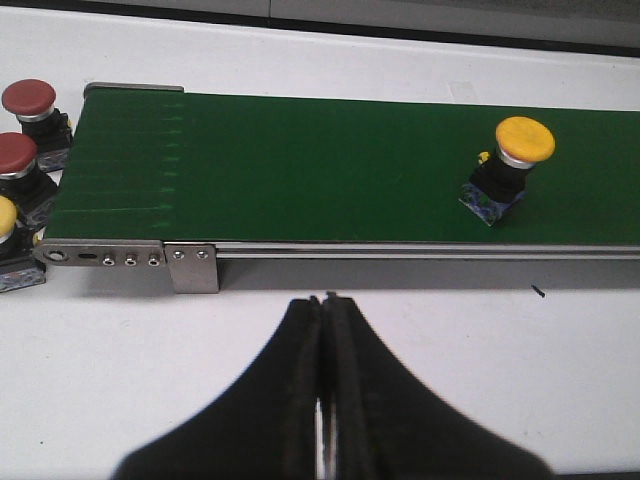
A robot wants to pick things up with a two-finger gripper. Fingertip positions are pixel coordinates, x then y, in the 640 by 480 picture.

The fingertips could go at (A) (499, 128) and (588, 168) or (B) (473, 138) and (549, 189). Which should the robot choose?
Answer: B

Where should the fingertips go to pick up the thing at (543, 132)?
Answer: [[469, 145], [548, 186]]

